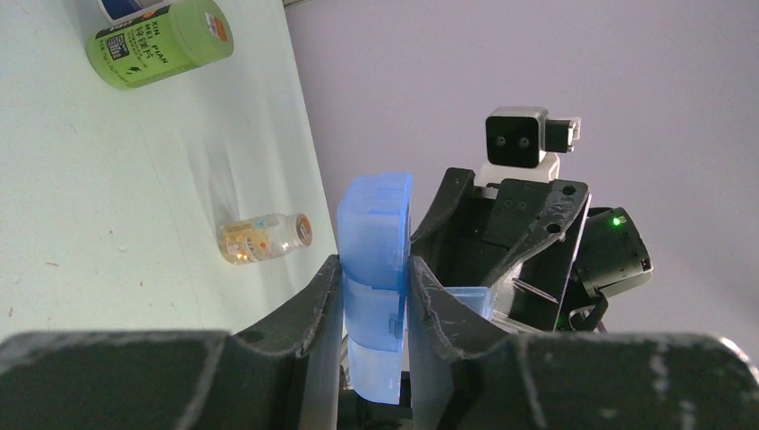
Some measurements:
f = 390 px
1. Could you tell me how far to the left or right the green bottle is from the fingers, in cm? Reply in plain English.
The arm's lateral step to align the jaws with the green bottle is 16.3 cm left.
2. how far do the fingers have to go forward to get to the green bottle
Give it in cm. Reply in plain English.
The approach-axis offset between the TCP and the green bottle is 21.8 cm.
